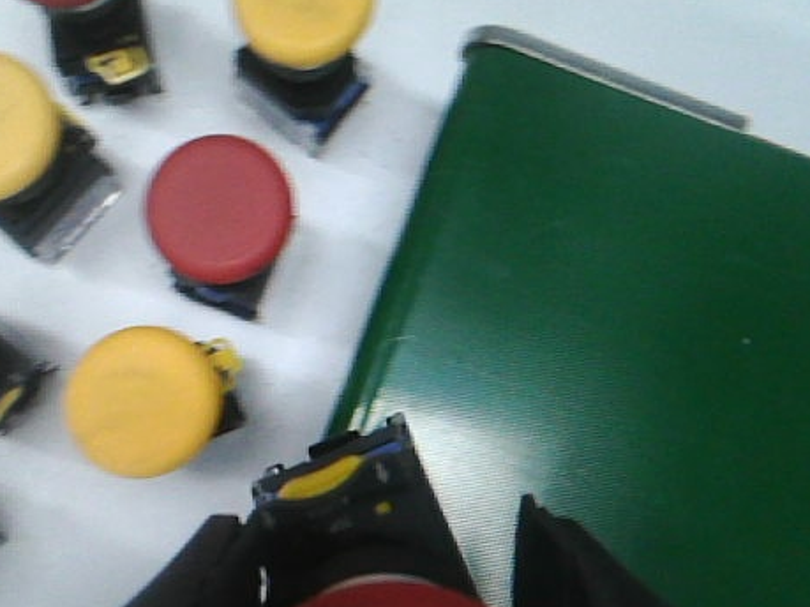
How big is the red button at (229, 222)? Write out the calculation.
Actual span: about 3.7 cm
Edges: (180, 149), (261, 271)
Span in the image = sqrt((261 - 180)^2 + (271 - 149)^2) = 146 px
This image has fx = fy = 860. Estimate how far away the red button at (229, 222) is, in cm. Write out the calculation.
Distance from the camera = focal length * actual span / span in the image = 860 * 3.7 / 146 = 21.8 cm
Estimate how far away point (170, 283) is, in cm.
29.3
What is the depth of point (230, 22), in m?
0.300
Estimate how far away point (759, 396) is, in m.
0.236
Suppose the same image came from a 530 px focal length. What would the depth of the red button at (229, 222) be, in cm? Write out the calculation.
Distance from the camera = focal length * actual span / span in the image = 530 * 3.7 / 146 = 13.4 cm
